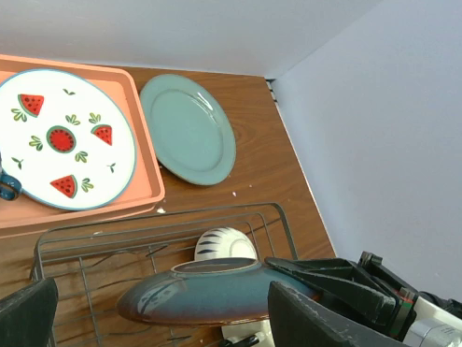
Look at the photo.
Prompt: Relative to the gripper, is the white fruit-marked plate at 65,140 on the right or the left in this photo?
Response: left

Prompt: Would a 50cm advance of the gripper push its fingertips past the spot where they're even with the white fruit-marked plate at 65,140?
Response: Yep

